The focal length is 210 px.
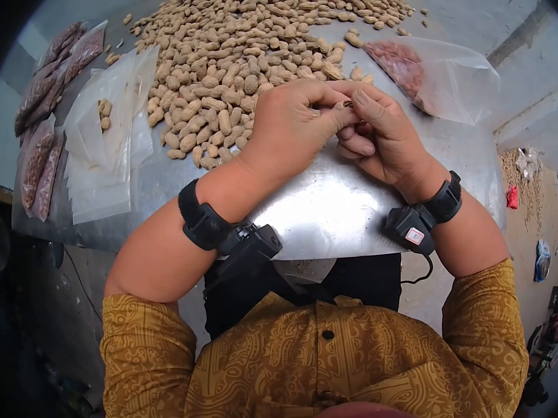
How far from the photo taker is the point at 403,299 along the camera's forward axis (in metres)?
0.980

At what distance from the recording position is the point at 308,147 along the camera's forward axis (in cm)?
16.6

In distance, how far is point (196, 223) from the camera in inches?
6.79

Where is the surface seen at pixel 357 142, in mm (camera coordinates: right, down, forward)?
(76, -65, 191)

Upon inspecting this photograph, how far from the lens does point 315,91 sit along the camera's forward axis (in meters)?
0.153

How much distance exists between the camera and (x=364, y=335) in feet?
0.615

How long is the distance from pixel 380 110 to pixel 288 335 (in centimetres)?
24.1

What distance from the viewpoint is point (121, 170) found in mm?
240

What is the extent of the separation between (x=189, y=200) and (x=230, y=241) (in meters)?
0.055

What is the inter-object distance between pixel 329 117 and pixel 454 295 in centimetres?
27.7

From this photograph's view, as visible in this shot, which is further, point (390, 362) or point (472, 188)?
point (472, 188)

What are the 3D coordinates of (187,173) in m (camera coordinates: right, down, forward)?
(-0.118, -0.045, 0.254)

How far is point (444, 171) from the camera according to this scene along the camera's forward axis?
0.576 ft

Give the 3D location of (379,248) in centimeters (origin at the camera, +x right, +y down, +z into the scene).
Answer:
(12.3, 4.9, 24.0)

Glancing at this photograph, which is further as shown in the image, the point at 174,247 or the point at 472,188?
the point at 472,188

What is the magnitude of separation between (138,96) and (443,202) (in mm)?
432

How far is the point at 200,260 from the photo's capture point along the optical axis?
19.4cm

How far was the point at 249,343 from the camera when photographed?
194mm

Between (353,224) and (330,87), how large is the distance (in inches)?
6.04

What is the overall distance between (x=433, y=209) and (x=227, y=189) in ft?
0.685
